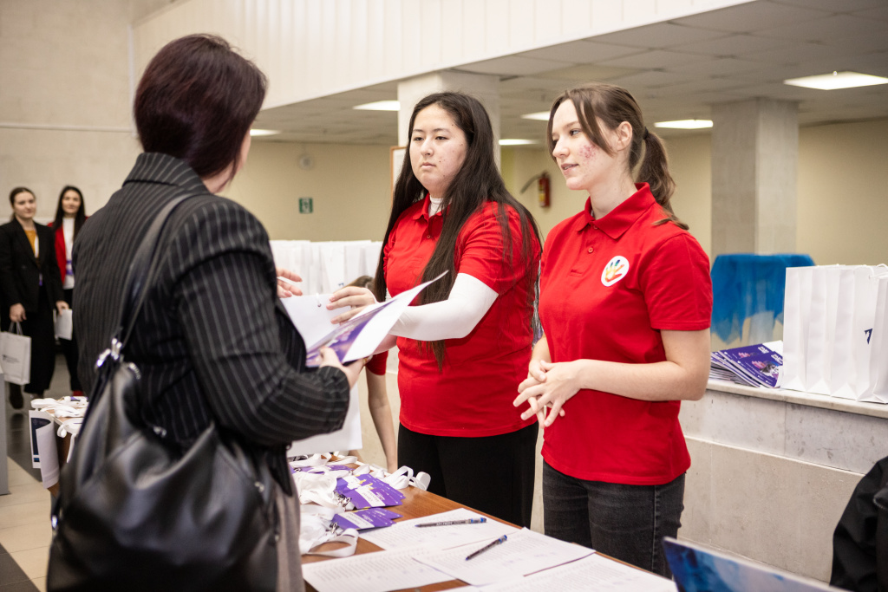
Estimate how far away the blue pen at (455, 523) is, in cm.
169.2
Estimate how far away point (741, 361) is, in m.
3.08
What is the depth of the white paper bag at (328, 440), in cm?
146.2
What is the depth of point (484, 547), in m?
1.54
